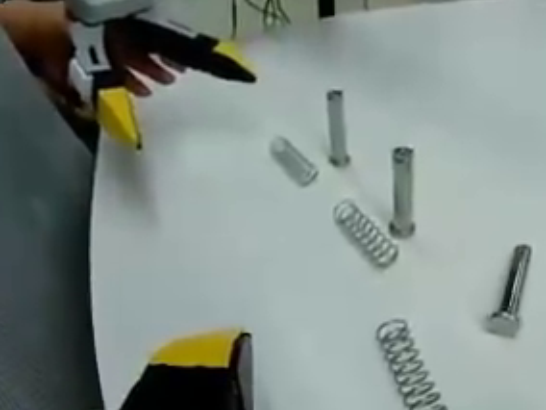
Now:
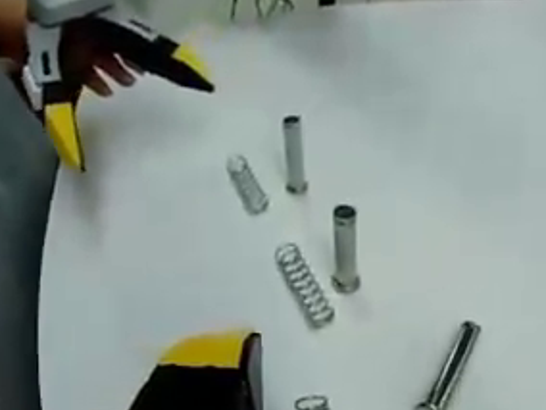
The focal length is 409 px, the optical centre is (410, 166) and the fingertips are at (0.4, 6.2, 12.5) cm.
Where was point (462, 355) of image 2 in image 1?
[521, 271]
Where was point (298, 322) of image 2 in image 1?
[363, 266]
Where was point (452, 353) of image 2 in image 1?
[515, 269]
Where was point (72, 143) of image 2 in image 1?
[128, 122]
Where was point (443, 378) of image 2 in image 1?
[510, 289]
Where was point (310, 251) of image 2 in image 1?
[365, 206]
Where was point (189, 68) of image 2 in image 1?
[231, 61]
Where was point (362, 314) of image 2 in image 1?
[422, 252]
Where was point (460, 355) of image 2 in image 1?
[520, 271]
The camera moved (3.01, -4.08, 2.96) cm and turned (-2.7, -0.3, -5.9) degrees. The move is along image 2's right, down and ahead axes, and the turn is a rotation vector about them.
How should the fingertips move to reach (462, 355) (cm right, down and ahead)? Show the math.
In image 1: (521, 271)
Lens distortion: too large to triangulate
Depth ≈ 18.9 cm
Right of the camera ≈ 2.6 cm
Down from the camera ≈ 9.5 cm
Offset = (right, down, depth) − fingertips = (2.6, 9.5, 18.9) − (0.4, 6.2, 12.5) = (2.2, 3.3, 6.4) cm
Is that point where the fingertips would close? no
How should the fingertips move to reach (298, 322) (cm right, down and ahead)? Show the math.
In image 1: (363, 266)
Lens distortion: too large to triangulate
Depth ≈ 20.2 cm
Right of the camera ≈ -6.0 cm
Down from the camera ≈ 8.4 cm
Offset = (right, down, depth) − fingertips = (-6.0, 8.4, 20.2) − (0.4, 6.2, 12.5) = (-6.4, 2.2, 7.7) cm
Is that point where the fingertips would close? no
